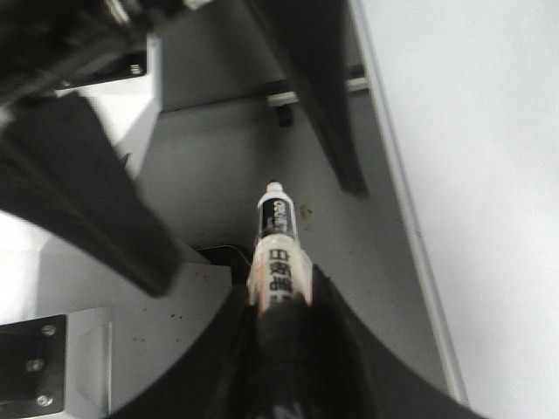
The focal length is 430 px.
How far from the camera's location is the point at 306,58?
111mm

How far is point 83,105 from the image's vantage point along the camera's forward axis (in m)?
0.11

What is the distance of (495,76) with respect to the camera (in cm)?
36.2

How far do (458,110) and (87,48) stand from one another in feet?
1.18

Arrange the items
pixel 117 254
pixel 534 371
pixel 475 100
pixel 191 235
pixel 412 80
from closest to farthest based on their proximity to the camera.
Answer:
1. pixel 117 254
2. pixel 534 371
3. pixel 475 100
4. pixel 412 80
5. pixel 191 235

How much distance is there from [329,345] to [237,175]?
119.4cm

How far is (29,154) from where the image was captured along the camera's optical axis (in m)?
0.12

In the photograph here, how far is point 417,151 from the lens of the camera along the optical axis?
17.22 inches

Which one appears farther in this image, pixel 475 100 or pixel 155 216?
pixel 475 100

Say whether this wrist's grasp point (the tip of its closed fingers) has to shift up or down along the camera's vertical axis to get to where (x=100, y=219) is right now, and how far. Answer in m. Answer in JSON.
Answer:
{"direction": "up", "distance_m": 0.026}

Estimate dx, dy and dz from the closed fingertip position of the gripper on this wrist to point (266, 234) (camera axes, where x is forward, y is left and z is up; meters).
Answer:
(0.030, 0.006, 0.020)

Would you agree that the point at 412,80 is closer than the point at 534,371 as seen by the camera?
No

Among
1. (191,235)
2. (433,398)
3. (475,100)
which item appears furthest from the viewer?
(191,235)

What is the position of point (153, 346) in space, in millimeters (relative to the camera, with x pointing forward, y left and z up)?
(618, 176, -211)

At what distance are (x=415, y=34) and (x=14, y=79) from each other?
0.42m

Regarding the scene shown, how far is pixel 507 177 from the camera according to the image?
1.148 ft

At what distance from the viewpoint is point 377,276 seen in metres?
1.10

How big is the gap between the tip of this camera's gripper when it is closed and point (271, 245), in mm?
27

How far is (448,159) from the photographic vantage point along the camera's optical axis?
403 mm

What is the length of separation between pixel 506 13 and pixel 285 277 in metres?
0.35

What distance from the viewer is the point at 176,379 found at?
0.07 metres

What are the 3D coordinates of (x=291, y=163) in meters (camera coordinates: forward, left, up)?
(1.253, -0.043, 0.104)

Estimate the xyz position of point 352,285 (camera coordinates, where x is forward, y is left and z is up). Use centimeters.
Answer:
(110.4, -19.4, -22.0)

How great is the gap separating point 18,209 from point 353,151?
0.10m

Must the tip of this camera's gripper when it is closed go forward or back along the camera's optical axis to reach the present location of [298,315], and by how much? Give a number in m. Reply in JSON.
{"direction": "back", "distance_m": 0.023}

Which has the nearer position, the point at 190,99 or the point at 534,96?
the point at 534,96

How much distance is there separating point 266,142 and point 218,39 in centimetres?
34.6
